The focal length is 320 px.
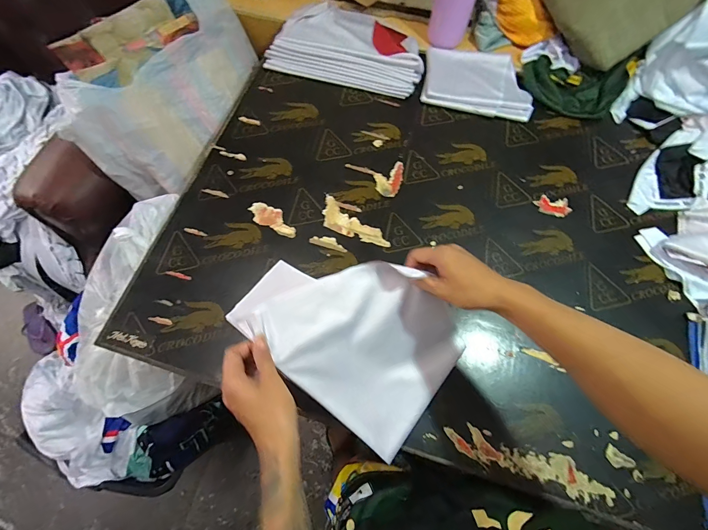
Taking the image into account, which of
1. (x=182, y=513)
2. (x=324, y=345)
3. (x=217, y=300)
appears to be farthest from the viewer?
(x=182, y=513)

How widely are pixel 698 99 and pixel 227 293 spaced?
1.057 m

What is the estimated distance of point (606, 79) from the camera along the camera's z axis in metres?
0.772

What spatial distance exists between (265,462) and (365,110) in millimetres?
714

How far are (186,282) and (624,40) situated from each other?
105.8 cm

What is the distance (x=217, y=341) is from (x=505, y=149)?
0.725 m

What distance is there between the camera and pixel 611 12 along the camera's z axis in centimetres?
69.0

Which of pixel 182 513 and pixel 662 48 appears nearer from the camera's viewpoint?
pixel 662 48

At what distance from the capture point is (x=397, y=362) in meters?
0.510

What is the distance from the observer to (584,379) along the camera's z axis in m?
0.341

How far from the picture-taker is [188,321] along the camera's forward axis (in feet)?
1.884

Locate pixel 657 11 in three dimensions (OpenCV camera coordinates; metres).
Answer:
(0.641, -0.536, 0.685)

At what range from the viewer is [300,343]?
45.5 centimetres

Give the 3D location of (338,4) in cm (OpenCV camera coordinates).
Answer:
(-4.0, -69.1, 86.1)

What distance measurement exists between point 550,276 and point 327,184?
0.480m

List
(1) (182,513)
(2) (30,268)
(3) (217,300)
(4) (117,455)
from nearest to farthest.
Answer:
(3) (217,300) → (4) (117,455) → (2) (30,268) → (1) (182,513)

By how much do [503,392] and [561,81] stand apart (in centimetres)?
74.9

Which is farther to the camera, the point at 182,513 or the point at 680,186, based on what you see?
the point at 182,513

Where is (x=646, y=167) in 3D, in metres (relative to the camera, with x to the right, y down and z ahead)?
(0.655, -0.219, 0.726)

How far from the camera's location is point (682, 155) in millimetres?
703

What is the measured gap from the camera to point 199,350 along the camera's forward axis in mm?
561

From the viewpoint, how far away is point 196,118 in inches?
29.90

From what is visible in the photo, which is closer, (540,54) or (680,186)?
(680,186)
